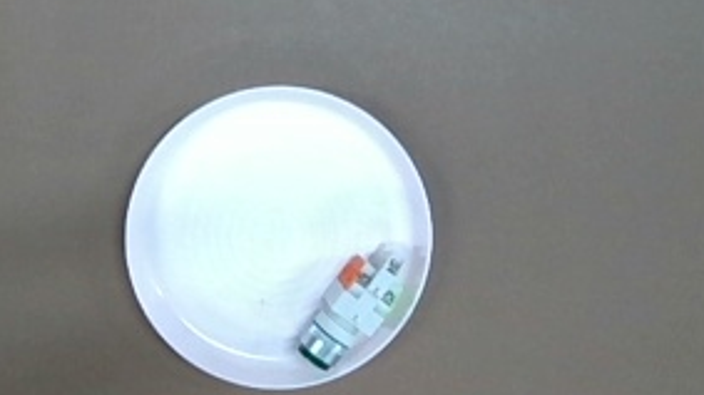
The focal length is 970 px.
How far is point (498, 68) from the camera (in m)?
0.584
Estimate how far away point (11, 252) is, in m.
0.597
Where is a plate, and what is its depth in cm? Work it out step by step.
Position in the image: (277, 185)
Endpoints: (125, 238), (431, 238)
Size in pixels = 431 - 125 = 306 px
Real size: about 18.5 cm
Distance = focal length * real size / size in pixels = 970 * 18.5 / 306 = 58.6 cm
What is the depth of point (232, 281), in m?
0.595
